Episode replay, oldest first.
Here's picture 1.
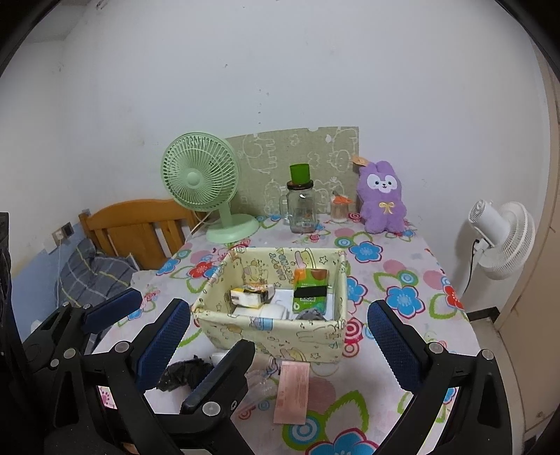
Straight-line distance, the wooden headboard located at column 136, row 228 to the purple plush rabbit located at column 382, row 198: 102.4 cm.
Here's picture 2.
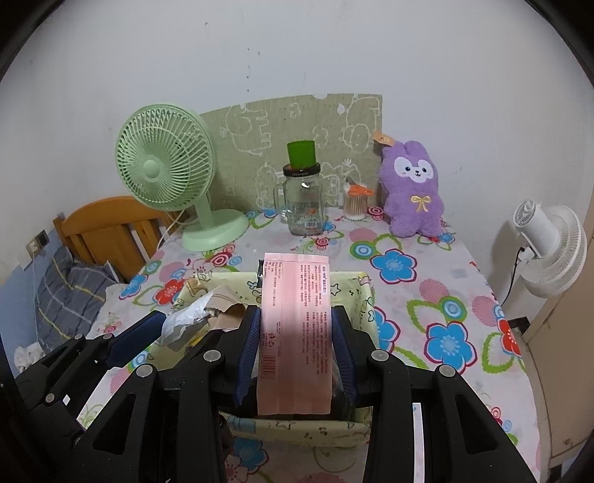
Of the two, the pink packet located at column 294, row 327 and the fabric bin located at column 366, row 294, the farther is the fabric bin.
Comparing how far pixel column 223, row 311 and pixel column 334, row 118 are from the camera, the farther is pixel column 334, row 118.
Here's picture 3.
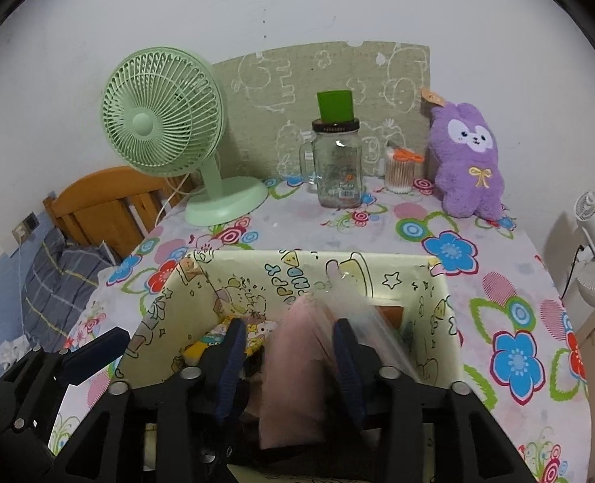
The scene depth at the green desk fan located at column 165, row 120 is 27.2 cm.
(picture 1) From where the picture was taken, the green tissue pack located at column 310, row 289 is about 33.2 cm away.
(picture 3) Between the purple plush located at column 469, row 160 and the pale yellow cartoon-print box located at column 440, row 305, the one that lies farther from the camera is the purple plush.
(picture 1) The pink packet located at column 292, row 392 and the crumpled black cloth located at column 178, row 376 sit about 15.7 cm from each other.
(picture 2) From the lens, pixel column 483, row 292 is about 28.3 cm away.
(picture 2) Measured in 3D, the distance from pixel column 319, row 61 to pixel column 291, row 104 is 12.6 cm.
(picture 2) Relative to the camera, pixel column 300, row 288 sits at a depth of 12.7 cm.
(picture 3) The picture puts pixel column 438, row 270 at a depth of 14.4 cm.
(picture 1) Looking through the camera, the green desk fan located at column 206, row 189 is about 50.3 cm away.
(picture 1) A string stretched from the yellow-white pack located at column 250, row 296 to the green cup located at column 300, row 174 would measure 35.0 cm.
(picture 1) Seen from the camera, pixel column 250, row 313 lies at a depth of 32.8 cm.
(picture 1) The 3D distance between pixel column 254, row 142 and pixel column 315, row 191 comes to 25.7 cm.
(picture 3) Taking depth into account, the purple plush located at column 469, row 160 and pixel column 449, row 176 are 4.6 cm apart.
